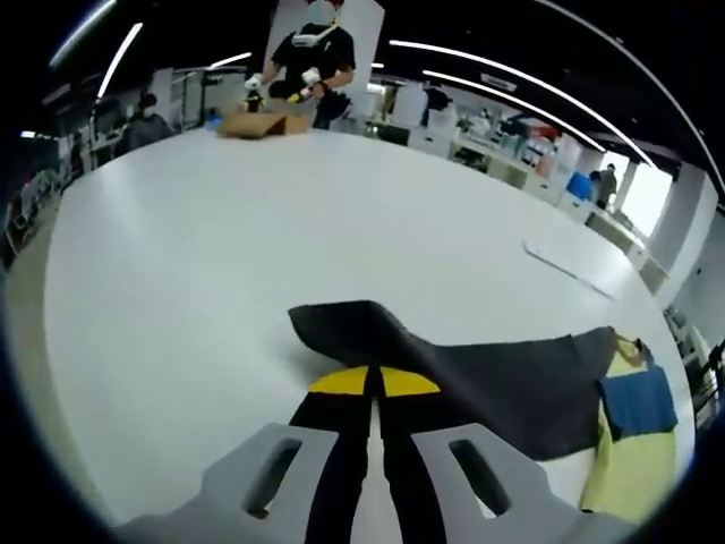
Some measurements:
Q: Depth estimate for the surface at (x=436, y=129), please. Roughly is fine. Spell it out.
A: one hundred ninety-eight centimetres
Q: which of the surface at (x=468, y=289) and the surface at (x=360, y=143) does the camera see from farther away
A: the surface at (x=360, y=143)
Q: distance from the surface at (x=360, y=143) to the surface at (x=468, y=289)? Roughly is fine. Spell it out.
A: eighty-two centimetres
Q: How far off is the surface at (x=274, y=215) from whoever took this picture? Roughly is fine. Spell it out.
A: thirty-three centimetres
